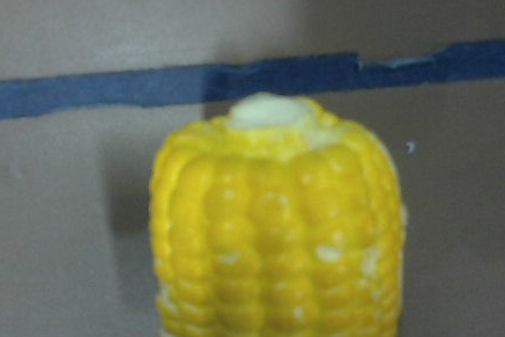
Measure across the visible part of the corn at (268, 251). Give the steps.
Physical size ≈ 5.1 cm
Opposite edges: (153, 251), (401, 251)
Apparent size = 401 − 153 = 248 px
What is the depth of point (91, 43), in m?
0.14
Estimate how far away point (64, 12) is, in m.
0.14
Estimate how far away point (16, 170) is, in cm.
15.3
